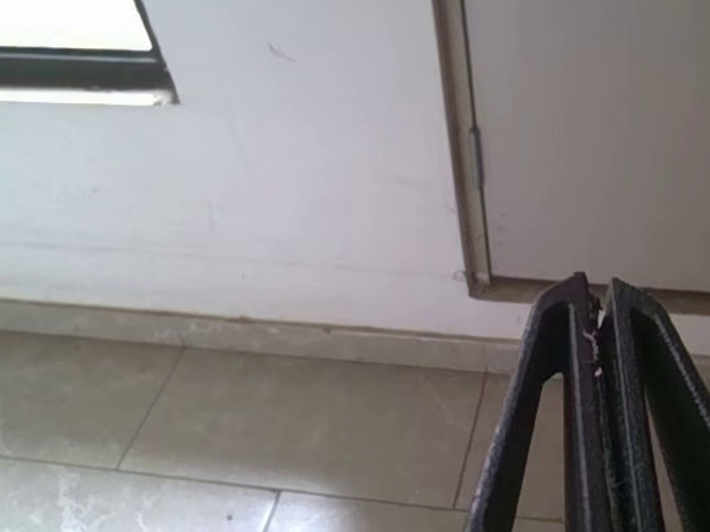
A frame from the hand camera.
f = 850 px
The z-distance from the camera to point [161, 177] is 1471 mm.
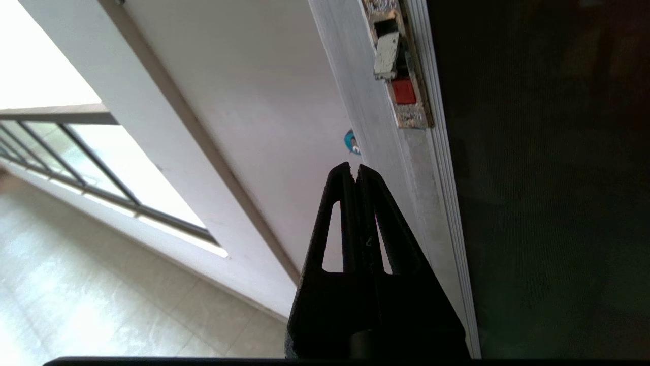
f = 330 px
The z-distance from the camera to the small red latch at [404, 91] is 197 mm.
